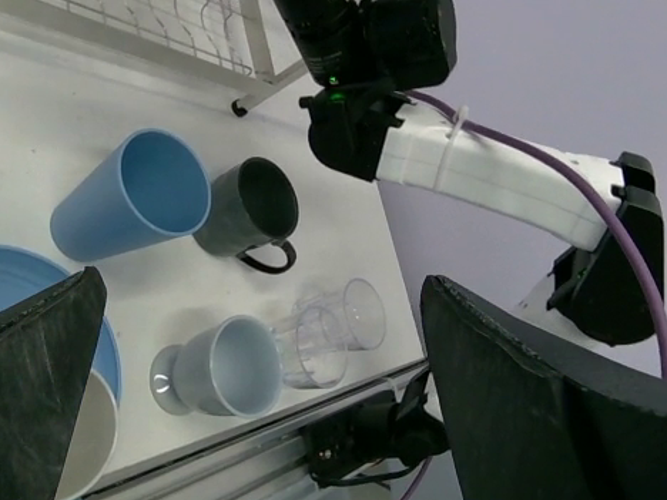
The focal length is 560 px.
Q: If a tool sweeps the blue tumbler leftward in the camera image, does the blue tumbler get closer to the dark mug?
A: No.
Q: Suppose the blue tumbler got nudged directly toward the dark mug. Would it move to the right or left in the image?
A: Right.
